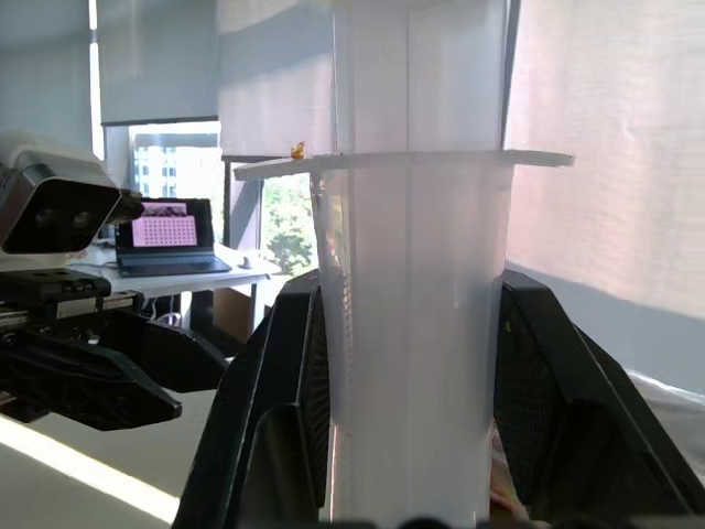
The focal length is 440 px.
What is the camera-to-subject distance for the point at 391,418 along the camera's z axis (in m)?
0.085

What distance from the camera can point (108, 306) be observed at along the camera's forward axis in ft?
0.650

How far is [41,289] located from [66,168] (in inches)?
1.95

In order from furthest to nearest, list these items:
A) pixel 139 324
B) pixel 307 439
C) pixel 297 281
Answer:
pixel 139 324
pixel 297 281
pixel 307 439

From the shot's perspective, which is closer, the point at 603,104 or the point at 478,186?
the point at 478,186

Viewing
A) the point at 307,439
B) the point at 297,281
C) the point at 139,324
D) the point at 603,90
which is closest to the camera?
the point at 307,439

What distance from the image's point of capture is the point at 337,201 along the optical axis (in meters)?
0.077

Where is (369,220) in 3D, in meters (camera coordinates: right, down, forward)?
(0.004, -0.007, 0.076)

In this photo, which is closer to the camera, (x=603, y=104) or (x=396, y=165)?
(x=396, y=165)

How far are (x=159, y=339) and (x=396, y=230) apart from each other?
16.1 cm

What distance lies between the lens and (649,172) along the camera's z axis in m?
0.671

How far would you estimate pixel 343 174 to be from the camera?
0.075 m

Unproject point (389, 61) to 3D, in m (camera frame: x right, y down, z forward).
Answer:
(0.007, -0.035, 0.074)

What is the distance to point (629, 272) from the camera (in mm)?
711

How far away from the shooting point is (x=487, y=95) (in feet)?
0.251

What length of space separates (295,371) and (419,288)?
2.7cm

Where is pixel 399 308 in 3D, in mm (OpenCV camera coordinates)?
(9, 8, 78)

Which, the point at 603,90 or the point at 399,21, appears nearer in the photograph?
the point at 399,21

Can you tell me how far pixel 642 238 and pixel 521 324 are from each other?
76.2cm

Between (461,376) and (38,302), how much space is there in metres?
0.159

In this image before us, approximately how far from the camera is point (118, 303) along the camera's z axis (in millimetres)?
204

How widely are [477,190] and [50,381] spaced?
0.151 m

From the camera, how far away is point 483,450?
0.294 feet
